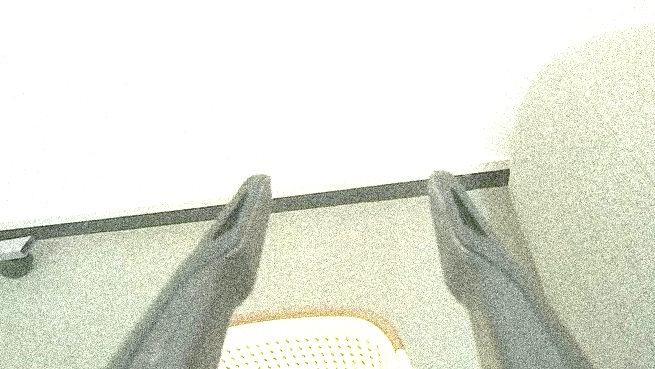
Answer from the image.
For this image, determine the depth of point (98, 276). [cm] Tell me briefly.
Around 80.2 cm.
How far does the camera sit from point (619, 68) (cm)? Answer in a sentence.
It's 34.9 cm away.
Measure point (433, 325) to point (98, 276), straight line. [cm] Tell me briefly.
Looks like 63.0 cm.
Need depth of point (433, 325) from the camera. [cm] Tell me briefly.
About 56.0 cm.
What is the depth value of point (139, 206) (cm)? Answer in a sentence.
It's 82.9 cm away.
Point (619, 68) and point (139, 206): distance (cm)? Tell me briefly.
approx 83.0 cm
